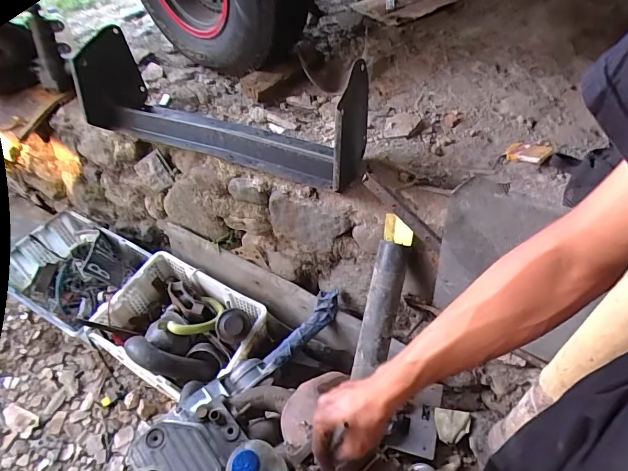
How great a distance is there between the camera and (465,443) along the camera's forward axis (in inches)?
44.77

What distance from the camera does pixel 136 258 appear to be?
4.868 feet

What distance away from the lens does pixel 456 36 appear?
5.389 ft

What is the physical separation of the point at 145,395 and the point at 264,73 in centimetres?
116.5

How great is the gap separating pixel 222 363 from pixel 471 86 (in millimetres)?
1203

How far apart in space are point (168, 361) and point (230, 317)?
20.8cm

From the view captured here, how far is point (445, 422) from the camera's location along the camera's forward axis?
1156 millimetres

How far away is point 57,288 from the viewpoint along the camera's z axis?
1493mm

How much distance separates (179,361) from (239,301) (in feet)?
0.789

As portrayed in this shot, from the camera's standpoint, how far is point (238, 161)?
117.9cm

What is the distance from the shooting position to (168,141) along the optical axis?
1.287 meters

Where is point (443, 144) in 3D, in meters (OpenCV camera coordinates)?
(0.367, -0.259, 1.183)

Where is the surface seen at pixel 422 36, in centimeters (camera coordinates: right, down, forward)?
(43.5, -79.8, 166.5)

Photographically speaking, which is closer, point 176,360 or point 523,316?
point 523,316

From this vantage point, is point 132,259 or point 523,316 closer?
point 523,316

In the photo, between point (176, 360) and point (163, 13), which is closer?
point (176, 360)

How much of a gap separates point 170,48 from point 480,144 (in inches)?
50.98

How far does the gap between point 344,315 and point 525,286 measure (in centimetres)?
83.5

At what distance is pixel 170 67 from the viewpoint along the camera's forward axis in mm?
1652

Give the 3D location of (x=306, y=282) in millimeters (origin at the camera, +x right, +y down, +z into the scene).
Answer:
(-21, 142, 1264)

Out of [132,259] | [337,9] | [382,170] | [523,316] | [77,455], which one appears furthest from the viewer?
[337,9]

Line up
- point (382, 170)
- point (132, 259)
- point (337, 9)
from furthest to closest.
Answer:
point (337, 9) > point (132, 259) > point (382, 170)

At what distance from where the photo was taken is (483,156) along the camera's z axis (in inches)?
43.98
